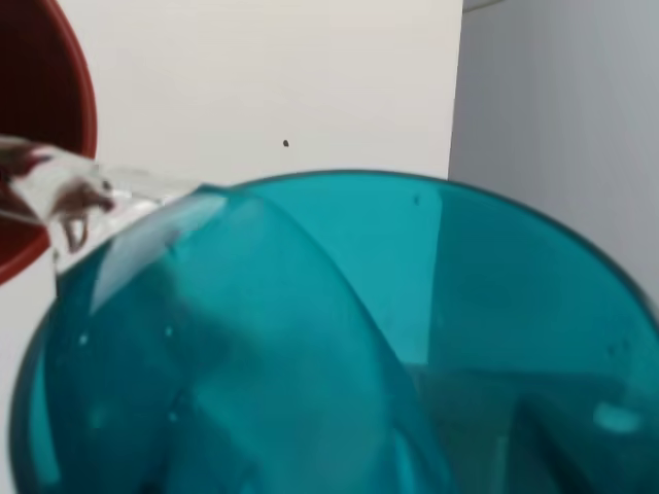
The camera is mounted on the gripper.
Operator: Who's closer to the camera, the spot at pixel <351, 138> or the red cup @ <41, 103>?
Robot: The red cup @ <41, 103>
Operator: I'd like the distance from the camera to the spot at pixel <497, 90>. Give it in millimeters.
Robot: 564 millimeters
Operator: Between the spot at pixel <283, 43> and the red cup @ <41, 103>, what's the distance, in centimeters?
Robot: 16.7 centimeters
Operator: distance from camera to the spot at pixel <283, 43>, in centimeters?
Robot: 29.8 centimeters
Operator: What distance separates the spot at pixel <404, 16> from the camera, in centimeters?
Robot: 37.3 centimeters
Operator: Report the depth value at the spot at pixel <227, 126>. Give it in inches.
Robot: 10.7 inches
